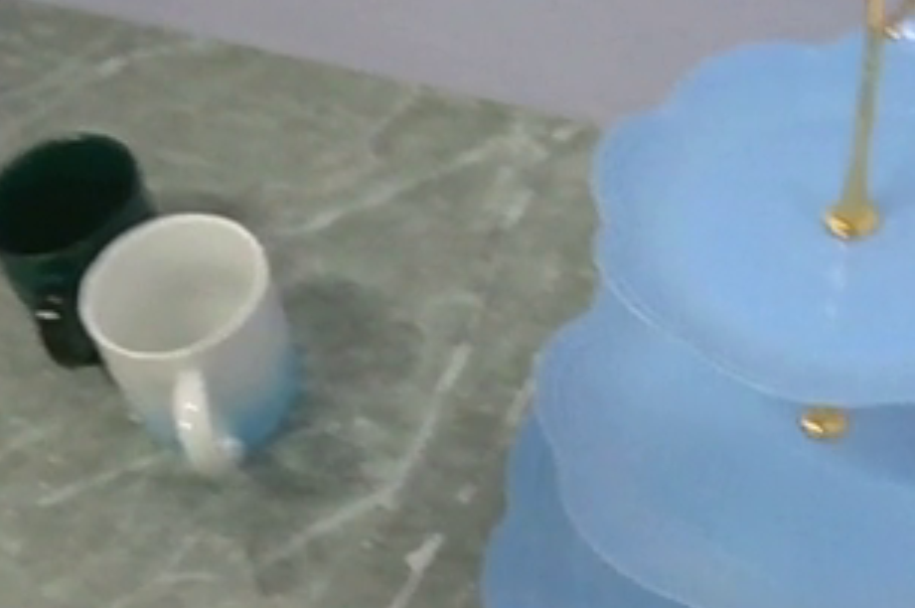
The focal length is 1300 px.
> For the dark green mug at (67, 195) to end up horizontally centred in the image, which way sideways does it need to move?
right
> if the fingers only open to 5cm, is the white mug at (183, 305) too wide for them?
yes
> Tell me which way the white mug at (183, 305) should move sideways to be centred in the frame.
right
> The white mug at (183, 305) is the goal: which vertical direction on screen gets the dark green mug at (67, 195) there?
down
